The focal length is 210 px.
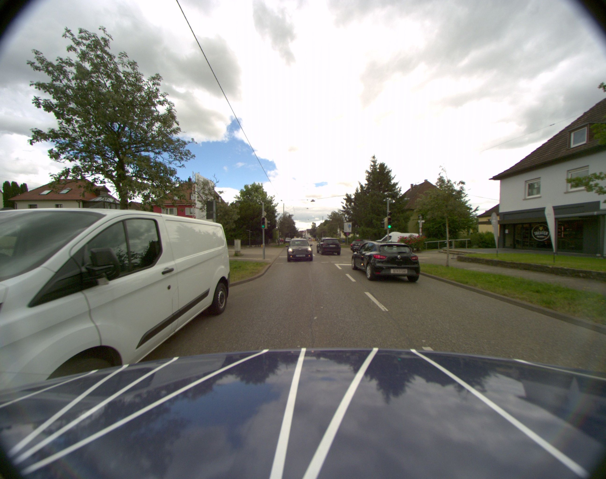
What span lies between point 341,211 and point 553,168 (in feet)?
91.7

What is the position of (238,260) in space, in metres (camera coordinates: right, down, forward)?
(-4.70, 1.35, 15.22)

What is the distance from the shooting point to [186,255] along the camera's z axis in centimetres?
335

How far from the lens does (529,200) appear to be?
646 inches

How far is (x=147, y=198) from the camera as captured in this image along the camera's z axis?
5586 mm

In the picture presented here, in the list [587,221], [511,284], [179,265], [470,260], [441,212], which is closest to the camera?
[179,265]

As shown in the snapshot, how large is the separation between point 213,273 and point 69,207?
5257 cm

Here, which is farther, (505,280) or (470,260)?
(470,260)

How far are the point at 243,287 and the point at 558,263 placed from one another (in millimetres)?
13943

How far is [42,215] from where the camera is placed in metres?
37.9

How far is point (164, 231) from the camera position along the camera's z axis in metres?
2.95

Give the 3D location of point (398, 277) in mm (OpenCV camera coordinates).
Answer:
(3106, 1157, 7033)

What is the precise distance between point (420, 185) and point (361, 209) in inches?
551

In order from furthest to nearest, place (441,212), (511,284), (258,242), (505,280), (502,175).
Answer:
(258,242)
(502,175)
(441,212)
(505,280)
(511,284)

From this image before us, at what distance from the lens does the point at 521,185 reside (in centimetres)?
1707

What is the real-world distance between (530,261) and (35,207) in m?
65.9

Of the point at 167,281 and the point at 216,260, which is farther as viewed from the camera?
the point at 216,260

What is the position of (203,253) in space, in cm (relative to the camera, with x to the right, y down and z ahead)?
(-186, 22, 392)

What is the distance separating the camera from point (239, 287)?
7.41 metres

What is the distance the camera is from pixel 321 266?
1240 cm

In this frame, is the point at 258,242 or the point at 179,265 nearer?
the point at 179,265

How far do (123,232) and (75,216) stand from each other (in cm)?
5277

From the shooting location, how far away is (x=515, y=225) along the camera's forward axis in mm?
17705
